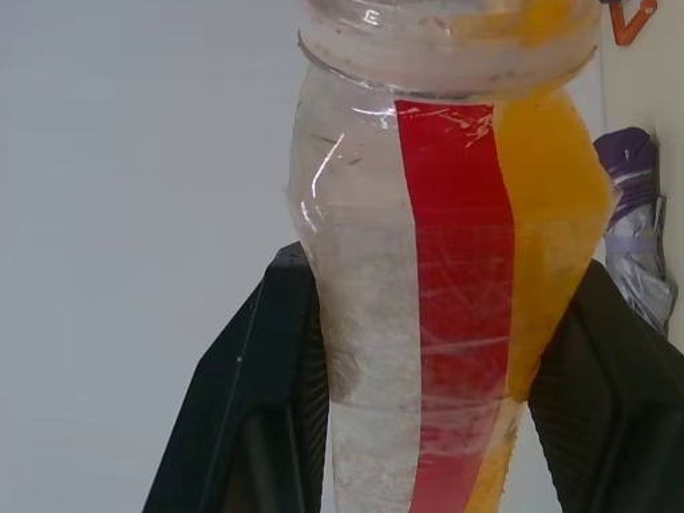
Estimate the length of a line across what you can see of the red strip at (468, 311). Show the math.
Physical span ≈ 1.1 cm
Endpoints: (419, 313), (510, 310)
Apparent span = sqrt((510 - 419)^2 + (313 - 310)^2) = 91 px
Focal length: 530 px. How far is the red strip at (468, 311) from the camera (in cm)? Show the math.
Depth = focal length * physical span / apparent span = 530 * 1.1 / 91 = 6.4 cm
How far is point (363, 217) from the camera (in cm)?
6.3
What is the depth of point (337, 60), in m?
0.065
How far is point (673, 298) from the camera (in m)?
0.434
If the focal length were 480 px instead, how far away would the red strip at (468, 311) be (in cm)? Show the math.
Depth = focal length * physical span / apparent span = 480 * 1.1 / 91 = 5.8 cm
